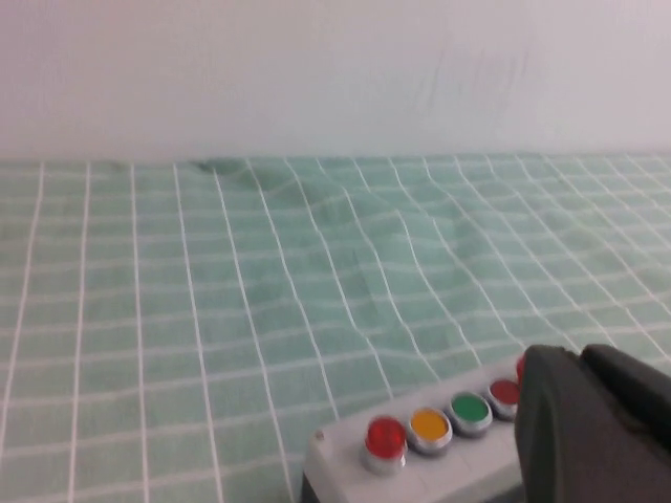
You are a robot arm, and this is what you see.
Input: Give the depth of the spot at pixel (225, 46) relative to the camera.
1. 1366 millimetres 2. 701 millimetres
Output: 2.
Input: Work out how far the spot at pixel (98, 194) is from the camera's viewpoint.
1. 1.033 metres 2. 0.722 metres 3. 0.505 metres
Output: 2.
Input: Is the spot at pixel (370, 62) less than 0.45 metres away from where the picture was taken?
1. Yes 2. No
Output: 2.
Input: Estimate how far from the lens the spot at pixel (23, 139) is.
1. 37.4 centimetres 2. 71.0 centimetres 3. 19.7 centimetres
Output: 2.
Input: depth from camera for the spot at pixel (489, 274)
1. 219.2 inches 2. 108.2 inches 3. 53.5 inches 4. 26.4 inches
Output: 4.
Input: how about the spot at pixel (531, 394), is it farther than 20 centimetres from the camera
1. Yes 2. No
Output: 2.
